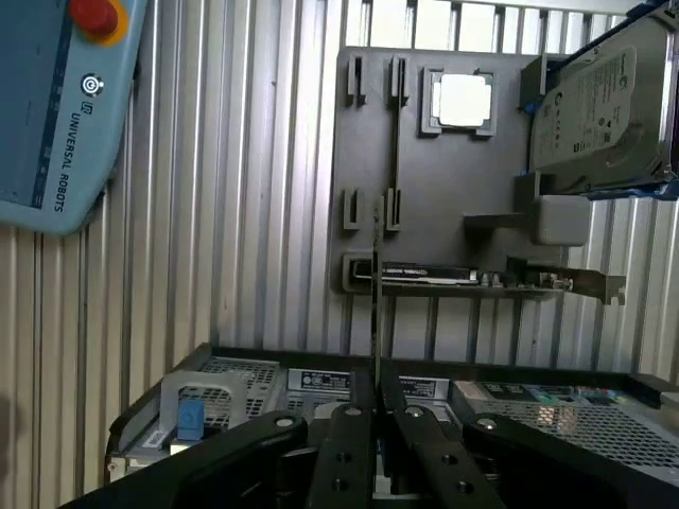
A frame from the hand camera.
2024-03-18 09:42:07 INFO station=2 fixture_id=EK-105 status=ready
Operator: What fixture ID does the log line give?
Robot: The log line gives the fixture ID as EK-105.
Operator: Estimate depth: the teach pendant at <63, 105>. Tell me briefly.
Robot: Looks like 32.4 centimeters.
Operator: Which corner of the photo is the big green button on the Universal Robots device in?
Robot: The big button is red, not green, and it is in the top left corner.
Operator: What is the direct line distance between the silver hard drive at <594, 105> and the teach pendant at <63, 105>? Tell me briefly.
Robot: About 39.3 centimeters.
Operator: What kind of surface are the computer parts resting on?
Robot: They are on a silvery metal work surface with long parallel grooves.
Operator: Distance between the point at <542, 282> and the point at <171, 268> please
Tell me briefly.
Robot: Roughly 30.9 centimeters.
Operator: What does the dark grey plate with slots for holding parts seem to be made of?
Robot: Plastic
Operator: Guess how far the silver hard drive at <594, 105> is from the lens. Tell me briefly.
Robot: 28.1 centimeters from the camera.
